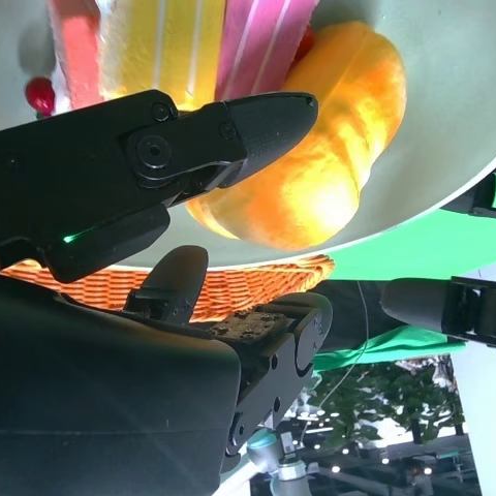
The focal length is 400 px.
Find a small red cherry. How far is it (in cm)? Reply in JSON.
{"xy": [39, 93], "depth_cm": 15.9}
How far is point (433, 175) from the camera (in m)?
0.179
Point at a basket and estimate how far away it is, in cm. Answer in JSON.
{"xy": [229, 291], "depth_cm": 42.8}
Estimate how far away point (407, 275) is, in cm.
65.7
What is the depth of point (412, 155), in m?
0.186
